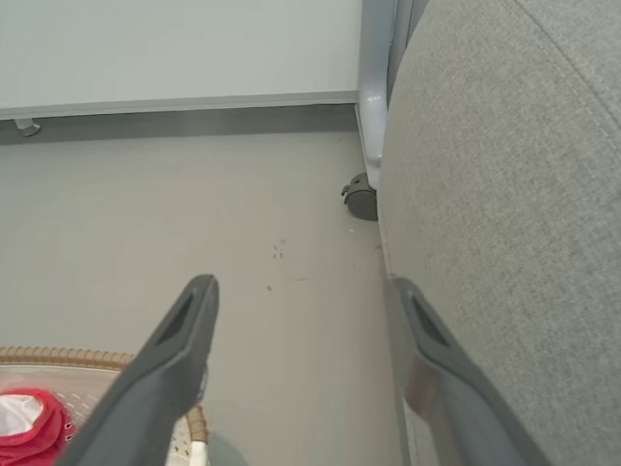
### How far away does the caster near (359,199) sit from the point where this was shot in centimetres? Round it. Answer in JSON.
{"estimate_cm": 56}

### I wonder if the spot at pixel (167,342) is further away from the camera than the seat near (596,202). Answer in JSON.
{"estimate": false}

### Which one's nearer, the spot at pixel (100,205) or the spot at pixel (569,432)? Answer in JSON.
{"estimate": "spot at pixel (569,432)"}

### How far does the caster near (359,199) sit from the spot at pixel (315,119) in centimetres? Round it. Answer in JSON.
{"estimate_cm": 23}

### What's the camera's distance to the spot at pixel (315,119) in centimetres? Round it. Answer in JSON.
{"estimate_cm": 73}

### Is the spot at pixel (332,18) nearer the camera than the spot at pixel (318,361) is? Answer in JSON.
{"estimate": false}

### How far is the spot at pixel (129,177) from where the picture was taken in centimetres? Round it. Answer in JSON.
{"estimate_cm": 64}

